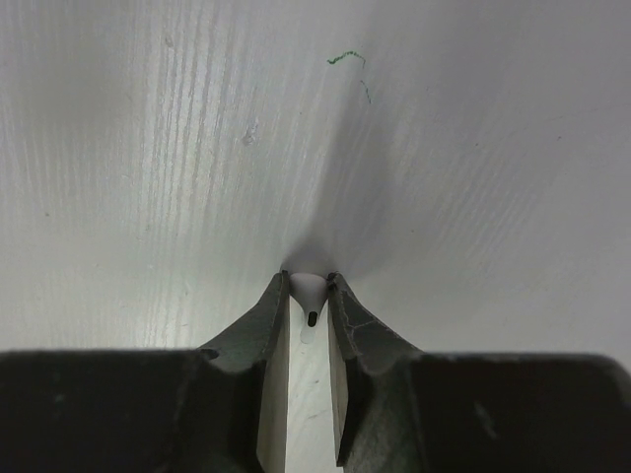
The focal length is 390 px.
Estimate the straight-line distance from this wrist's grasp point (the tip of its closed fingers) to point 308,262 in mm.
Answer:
8

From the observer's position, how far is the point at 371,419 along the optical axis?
57 millimetres

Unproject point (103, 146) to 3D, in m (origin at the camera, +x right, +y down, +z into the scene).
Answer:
(-0.071, -0.031, 0.128)

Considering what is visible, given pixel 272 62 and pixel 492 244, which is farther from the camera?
pixel 492 244

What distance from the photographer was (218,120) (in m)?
0.12

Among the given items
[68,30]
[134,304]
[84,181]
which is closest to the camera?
[68,30]

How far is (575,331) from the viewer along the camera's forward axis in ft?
0.53

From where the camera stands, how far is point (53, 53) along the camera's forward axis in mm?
115

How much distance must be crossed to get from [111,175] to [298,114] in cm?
6.9

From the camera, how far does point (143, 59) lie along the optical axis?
115 mm

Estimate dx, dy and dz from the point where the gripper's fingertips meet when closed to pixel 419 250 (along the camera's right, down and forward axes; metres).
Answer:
(0.041, -0.012, -0.005)

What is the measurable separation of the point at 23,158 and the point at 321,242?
108 mm

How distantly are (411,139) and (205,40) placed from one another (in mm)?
70

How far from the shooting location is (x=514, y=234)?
0.14 m

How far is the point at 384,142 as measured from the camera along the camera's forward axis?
12.5 centimetres

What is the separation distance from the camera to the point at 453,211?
0.14 metres

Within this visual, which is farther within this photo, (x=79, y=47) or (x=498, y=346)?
(x=498, y=346)

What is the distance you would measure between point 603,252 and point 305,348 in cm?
12.3

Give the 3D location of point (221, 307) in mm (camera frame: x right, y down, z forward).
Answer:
(-39, 29, 160)

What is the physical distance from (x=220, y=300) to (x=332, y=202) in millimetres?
63

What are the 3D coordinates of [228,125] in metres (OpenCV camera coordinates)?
(-0.028, -0.036, 0.124)

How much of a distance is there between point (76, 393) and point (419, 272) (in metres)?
0.13

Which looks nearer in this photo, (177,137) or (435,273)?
(177,137)

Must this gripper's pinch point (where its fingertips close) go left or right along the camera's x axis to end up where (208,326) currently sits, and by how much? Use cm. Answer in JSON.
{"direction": "left", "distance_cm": 4.4}

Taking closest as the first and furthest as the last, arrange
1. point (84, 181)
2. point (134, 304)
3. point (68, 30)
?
point (68, 30)
point (84, 181)
point (134, 304)

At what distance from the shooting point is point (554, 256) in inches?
5.66

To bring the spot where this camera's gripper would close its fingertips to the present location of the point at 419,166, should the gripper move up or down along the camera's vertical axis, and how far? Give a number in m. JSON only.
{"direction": "up", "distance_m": 0.041}
